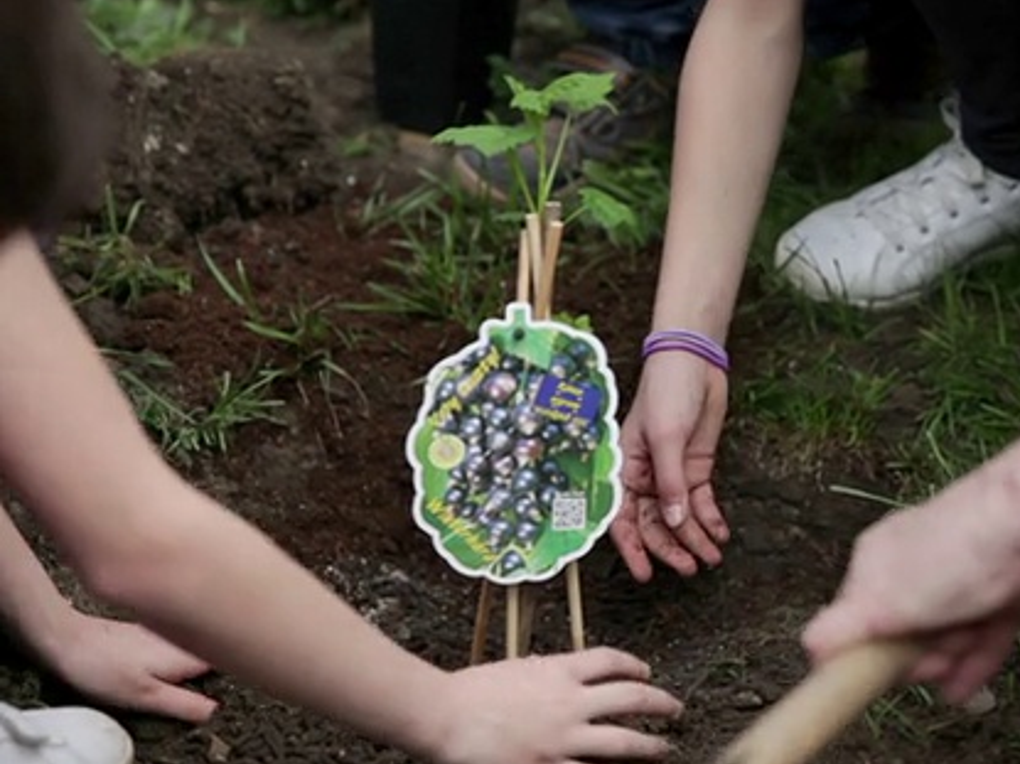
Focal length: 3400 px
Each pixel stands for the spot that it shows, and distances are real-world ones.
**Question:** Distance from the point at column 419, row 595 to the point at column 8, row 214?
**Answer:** approx. 2 feet

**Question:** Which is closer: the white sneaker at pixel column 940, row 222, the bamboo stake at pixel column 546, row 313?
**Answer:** the bamboo stake

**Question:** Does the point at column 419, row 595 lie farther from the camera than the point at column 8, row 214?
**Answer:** yep

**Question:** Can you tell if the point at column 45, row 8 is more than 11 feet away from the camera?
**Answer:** nope

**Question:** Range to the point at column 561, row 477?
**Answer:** approx. 7 feet

